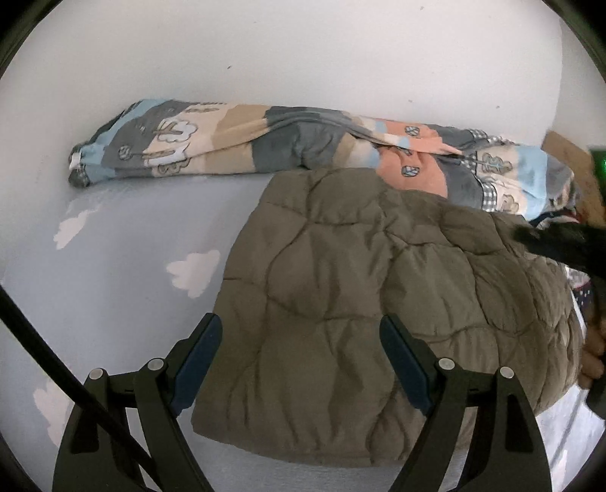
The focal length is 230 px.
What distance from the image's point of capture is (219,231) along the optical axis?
0.37 metres

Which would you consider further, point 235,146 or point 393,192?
point 235,146

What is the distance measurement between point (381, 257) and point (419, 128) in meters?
0.58

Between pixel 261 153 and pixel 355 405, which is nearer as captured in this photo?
pixel 355 405

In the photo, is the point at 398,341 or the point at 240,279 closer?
the point at 398,341

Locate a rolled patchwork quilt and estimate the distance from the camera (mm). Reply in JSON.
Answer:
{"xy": [265, 151], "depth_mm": 471}

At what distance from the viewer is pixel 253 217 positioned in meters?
0.23

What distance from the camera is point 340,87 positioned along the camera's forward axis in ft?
2.41

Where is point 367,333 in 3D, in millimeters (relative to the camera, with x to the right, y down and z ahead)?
(48, 58, 154)

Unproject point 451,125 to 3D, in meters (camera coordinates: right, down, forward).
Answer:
(0.665, -0.559, 0.752)

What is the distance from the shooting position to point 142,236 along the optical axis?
1.125 feet

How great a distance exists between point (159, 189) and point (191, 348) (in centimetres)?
50.4

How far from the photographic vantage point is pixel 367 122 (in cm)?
53.5

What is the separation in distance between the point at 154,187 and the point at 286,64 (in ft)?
2.25

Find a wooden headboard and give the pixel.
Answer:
[568, 155]

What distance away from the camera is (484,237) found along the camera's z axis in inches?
7.35

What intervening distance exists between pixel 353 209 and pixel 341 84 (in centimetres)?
80.7

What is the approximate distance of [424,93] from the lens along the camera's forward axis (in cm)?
68.5

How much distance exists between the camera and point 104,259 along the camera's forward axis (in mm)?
295

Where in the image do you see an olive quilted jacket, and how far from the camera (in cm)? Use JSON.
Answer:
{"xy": [360, 303], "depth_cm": 16.9}
